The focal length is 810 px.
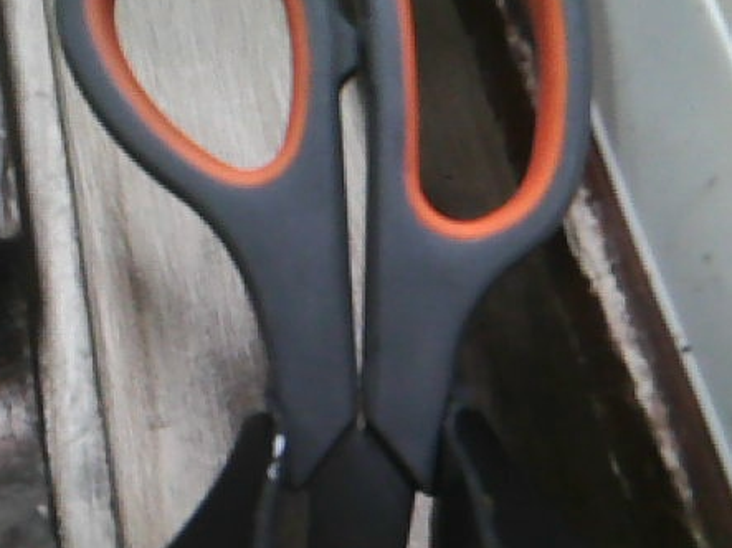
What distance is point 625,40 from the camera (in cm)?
12.6

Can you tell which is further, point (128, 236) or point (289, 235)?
point (128, 236)

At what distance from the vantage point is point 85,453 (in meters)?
0.124

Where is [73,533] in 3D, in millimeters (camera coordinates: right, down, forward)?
(-42, 38, 118)

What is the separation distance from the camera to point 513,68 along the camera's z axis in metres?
0.138

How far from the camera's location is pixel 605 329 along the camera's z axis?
4.97 inches

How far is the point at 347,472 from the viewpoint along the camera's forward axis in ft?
0.313

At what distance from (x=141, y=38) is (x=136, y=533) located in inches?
4.67

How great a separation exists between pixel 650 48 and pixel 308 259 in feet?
0.215

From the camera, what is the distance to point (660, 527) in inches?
4.81

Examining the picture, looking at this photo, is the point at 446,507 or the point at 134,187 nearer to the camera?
the point at 446,507

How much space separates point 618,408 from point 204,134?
120 millimetres

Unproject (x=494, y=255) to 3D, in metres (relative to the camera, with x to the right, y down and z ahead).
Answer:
(0.015, -0.002, 0.096)

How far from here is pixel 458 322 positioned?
0.096 meters

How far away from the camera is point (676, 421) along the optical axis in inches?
4.75

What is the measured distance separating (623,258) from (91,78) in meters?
0.082

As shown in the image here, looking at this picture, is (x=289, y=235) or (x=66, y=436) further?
(x=66, y=436)
